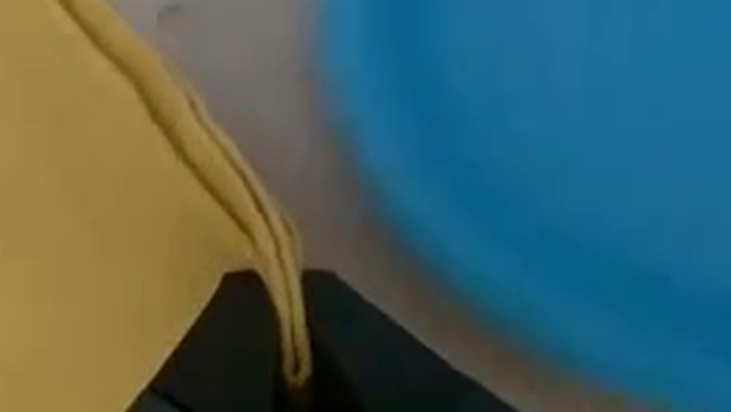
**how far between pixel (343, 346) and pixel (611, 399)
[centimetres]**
Roughly 9 cm.

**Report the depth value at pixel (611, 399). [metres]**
Maybe 0.16 m.

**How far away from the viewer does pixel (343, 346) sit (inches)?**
Pixel (343, 346) sits about 3 in away.

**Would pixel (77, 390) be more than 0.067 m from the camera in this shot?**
Yes

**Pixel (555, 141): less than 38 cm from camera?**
Yes

